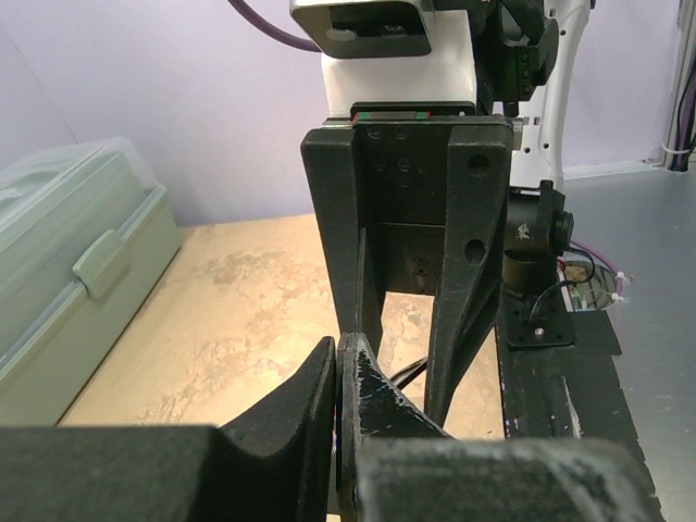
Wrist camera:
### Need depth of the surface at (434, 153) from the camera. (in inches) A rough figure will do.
About 7 in from the camera.

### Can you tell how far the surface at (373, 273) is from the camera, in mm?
Its depth is about 198 mm.

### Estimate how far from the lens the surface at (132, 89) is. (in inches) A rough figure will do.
The surface at (132, 89) sits about 32 in away.

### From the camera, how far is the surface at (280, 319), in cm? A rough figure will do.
I'd say 64 cm.

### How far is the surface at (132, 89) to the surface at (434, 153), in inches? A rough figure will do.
It's about 31 in.

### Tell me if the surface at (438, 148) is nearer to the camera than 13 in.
Yes.

